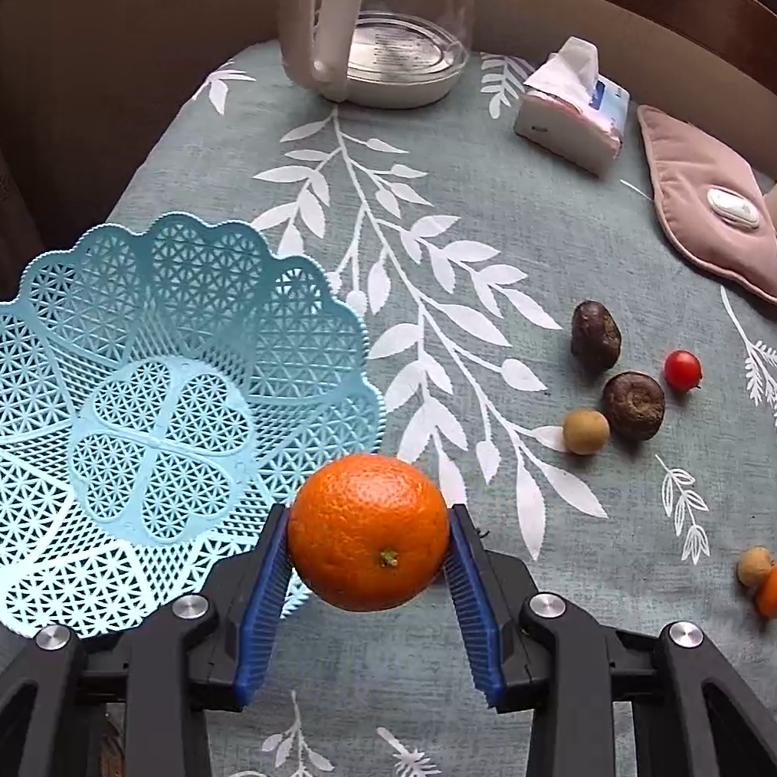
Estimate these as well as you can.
For the orange seen at [368, 532] versus the light blue lattice basket seen at [163, 380] in the camera frame, the vertical direction is down.
Carrying the light blue lattice basket seen at [163, 380] to the orange seen at [368, 532] means a horizontal move to the right in the frame.
To place the light blue lattice basket seen at [163, 380] at the tan round fruit seen at [585, 428], the robot would have to move it horizontally to the right in the image.
If the robot picked up the cherry tomato seen at [683, 370], it would carry it to the light blue lattice basket seen at [163, 380] by moving it to the left in the frame.
